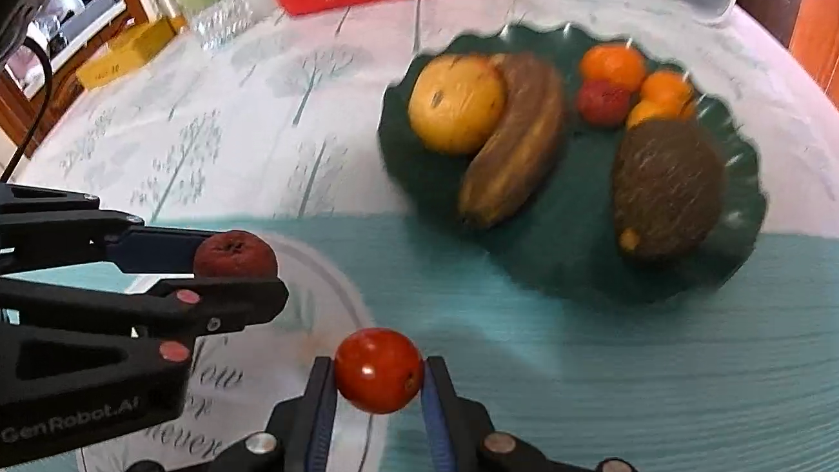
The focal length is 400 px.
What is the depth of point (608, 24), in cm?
29.1
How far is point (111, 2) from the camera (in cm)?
117.9
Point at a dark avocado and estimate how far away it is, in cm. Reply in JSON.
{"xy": [668, 171], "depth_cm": 12.6}
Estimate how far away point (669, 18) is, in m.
0.289
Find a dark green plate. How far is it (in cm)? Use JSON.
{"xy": [557, 247], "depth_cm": 17.3}
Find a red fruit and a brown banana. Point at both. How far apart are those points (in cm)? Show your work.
Red fruit: at (378, 369), depth: about 10.9 cm
Brown banana: at (511, 166), depth: about 16.8 cm
Difference in the image plane: about 9.6 cm
Depth difference = 16.8 - 10.9 = 5.9 cm
Straight-line distance = sqrt(difference in the image plane^2 + depth difference^2) = sqrt(9.6^2 + 5.9^2) = 11.3 cm
